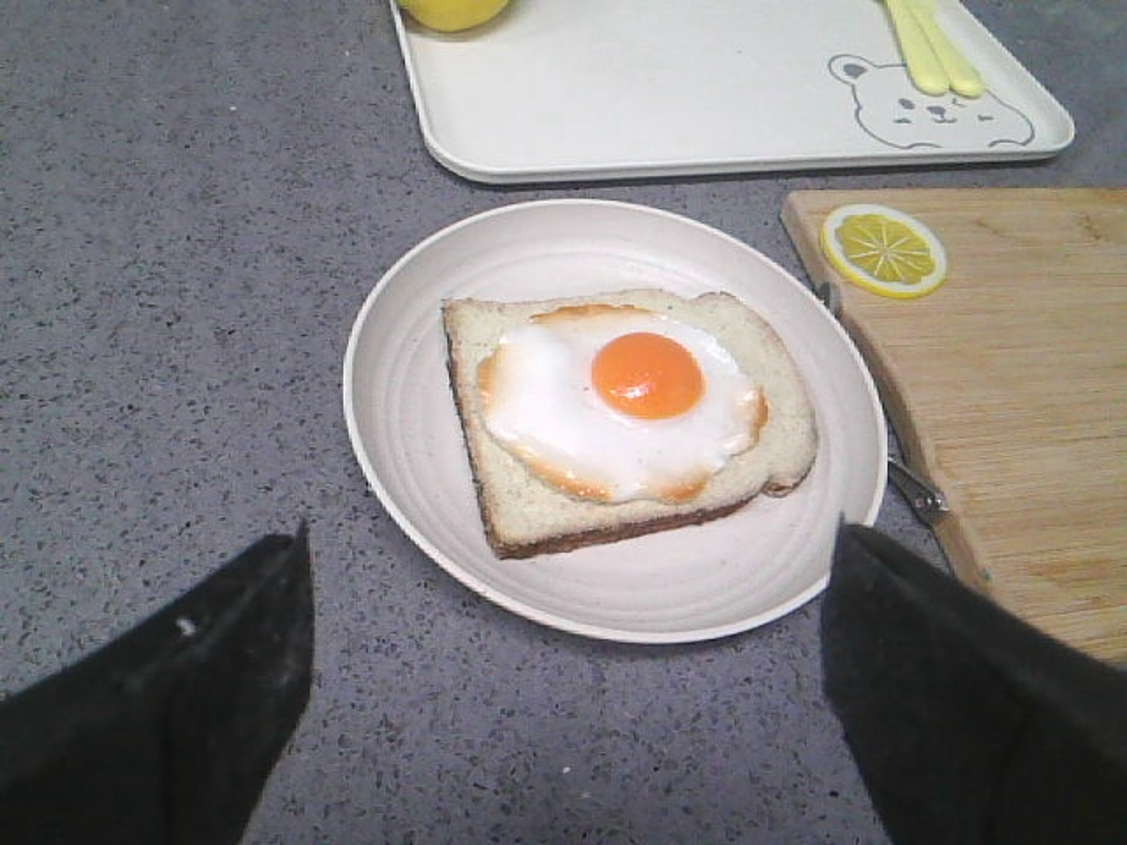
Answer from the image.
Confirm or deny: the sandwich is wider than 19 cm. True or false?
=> False.
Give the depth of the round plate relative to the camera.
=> 33.8 cm.
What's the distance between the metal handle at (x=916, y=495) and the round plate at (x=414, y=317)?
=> 20.3 cm.
